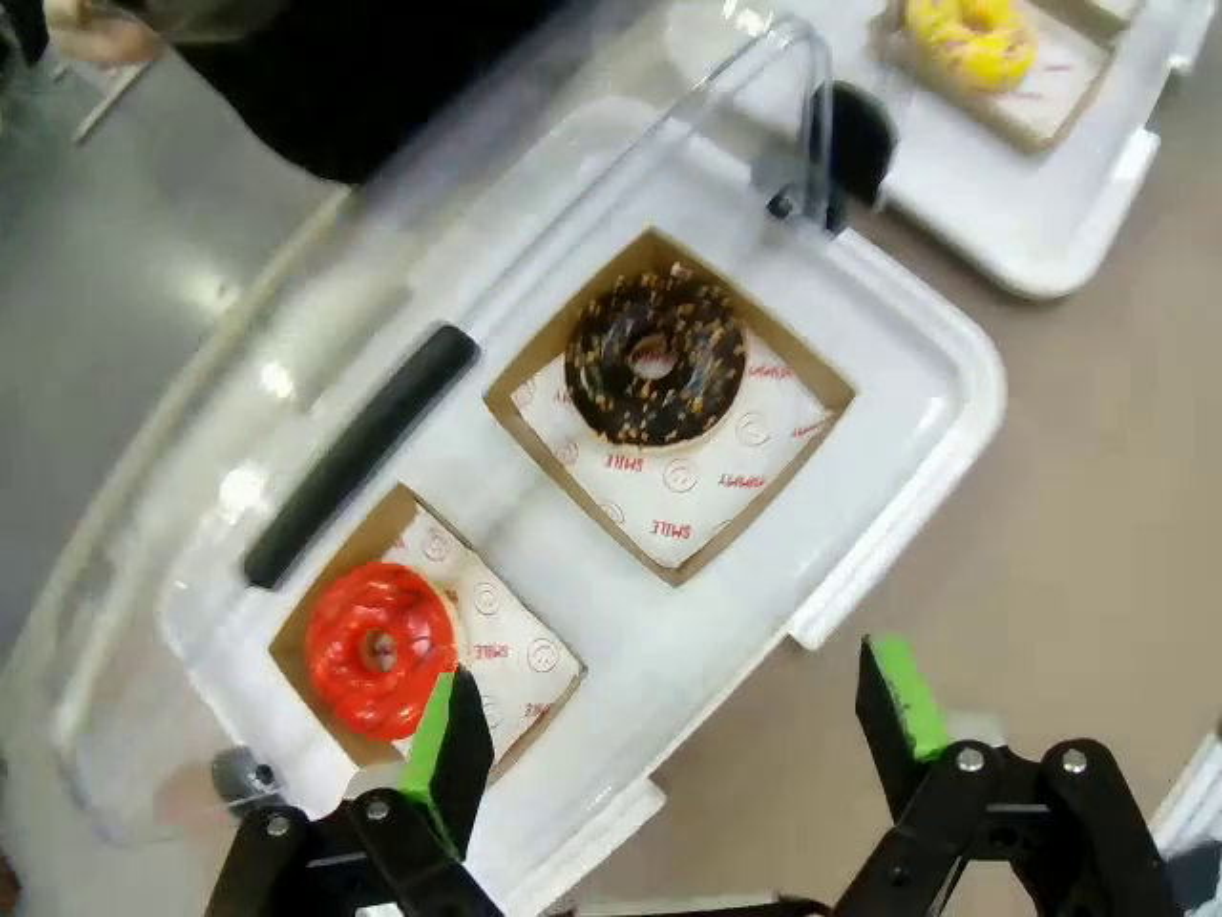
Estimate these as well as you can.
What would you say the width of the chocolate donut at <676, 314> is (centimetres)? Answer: 9.0 centimetres
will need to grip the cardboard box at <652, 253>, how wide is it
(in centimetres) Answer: 14.5 centimetres
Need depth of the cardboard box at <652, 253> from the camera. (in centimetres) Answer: 35.4 centimetres
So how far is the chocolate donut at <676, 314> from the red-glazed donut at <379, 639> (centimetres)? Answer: 22.8 centimetres
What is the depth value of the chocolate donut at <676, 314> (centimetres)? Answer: 33.5 centimetres
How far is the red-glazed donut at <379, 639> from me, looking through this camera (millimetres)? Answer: 345 millimetres
